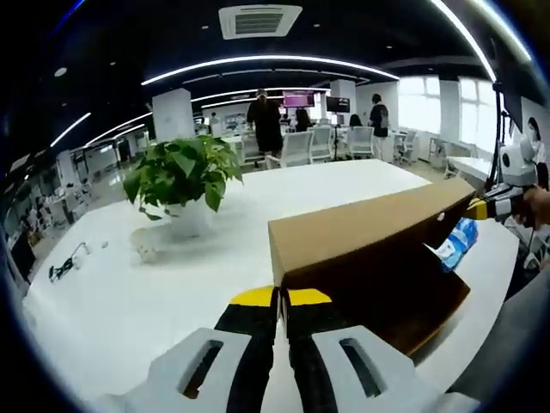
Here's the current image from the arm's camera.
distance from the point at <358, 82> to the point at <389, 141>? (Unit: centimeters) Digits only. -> 370.9
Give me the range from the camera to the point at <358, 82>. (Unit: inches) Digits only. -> 204.8
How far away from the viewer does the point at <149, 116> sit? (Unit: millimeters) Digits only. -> 4058
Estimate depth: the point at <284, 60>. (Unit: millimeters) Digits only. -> 3866
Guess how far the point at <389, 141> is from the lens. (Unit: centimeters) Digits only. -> 333.6
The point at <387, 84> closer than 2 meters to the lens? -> Nope
